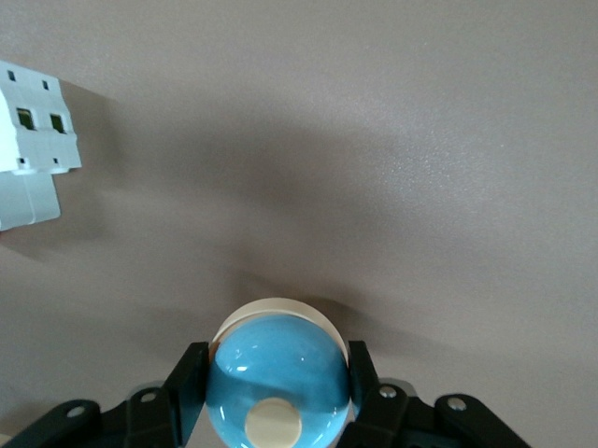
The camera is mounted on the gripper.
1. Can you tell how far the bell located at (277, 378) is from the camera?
130 mm.
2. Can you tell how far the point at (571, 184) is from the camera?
158 mm.
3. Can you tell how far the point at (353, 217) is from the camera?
167 mm.
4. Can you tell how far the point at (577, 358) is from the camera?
172 mm.
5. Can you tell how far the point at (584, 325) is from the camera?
169 mm.
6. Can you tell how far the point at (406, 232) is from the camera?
167 mm.
